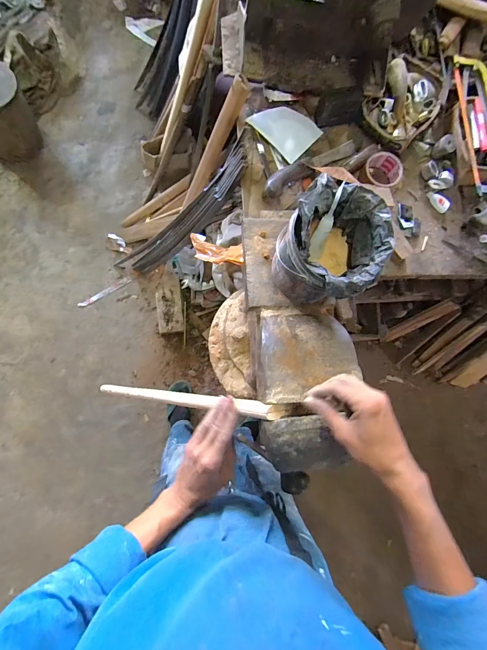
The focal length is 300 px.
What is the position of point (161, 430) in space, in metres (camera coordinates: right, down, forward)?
(-0.351, 0.451, 1.302)

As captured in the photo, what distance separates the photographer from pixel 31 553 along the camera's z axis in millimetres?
1159

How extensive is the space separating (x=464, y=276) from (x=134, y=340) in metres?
1.173

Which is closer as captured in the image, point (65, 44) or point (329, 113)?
point (329, 113)

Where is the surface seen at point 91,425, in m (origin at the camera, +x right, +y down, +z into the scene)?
(-0.625, 0.411, 1.243)

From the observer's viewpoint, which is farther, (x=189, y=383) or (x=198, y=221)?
(x=189, y=383)

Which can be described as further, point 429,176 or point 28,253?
point 28,253

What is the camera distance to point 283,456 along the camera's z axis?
1.363 feet

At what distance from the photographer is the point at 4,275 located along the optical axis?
1214mm

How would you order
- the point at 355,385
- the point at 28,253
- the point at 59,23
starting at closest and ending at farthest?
the point at 355,385, the point at 28,253, the point at 59,23

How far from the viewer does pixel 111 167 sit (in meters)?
1.389

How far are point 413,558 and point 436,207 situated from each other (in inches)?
29.83

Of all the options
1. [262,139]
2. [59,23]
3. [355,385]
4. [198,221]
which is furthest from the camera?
[59,23]

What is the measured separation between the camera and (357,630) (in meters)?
0.325

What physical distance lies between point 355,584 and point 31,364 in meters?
1.853

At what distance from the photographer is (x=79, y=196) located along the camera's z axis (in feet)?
4.396

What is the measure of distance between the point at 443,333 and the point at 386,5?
1177 mm

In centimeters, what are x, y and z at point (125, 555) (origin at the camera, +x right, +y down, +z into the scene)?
(-14.1, 27.6, 36.4)

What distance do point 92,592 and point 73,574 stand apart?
32 millimetres

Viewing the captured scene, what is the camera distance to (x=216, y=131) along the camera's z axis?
0.745 metres

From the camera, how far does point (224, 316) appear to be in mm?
632

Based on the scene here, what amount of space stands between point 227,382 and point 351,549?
1.551m

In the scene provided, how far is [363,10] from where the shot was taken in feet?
1.850
